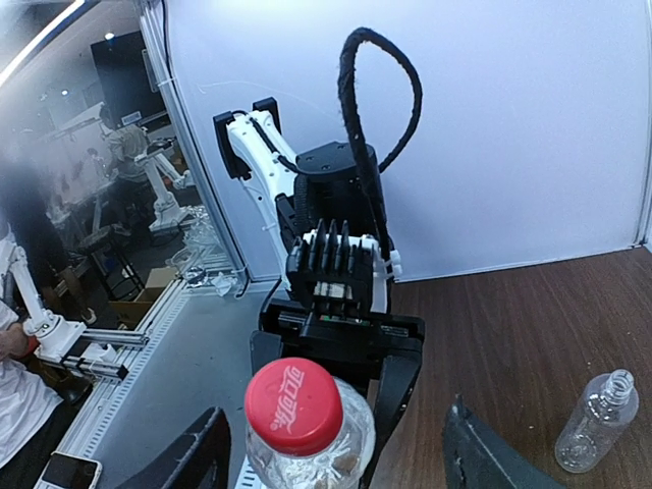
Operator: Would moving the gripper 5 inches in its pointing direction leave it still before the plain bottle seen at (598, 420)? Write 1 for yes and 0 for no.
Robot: 0
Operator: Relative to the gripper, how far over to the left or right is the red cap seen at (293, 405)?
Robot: left: 0.012 metres
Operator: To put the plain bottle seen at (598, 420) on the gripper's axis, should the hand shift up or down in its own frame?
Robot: down
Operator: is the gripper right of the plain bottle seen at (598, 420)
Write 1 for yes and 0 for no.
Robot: 0
